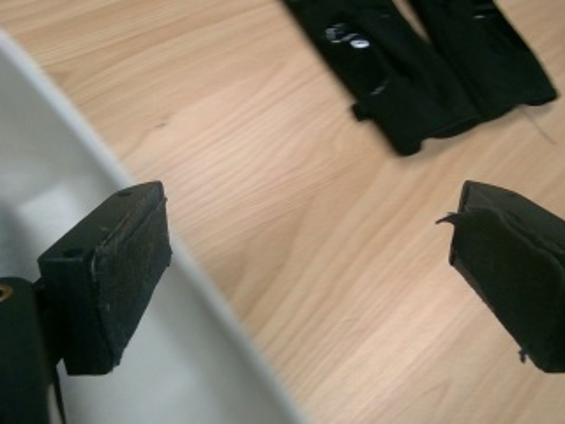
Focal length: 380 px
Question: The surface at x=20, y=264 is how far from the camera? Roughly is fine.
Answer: 19 cm

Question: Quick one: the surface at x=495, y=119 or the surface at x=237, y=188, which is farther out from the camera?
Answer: the surface at x=495, y=119

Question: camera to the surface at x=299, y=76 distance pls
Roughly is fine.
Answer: 29 cm

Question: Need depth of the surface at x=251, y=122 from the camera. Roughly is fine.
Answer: 26 cm

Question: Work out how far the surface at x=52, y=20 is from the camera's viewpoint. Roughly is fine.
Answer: 26 cm

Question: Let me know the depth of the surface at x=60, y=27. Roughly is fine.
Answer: 26 cm

